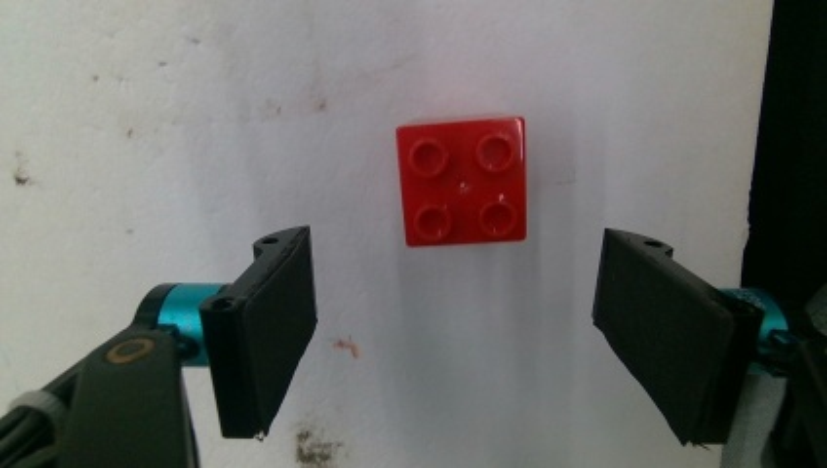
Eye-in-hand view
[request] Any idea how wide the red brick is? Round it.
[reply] approx. 3cm
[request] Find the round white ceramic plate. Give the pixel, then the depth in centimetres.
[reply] I don't see a round white ceramic plate.
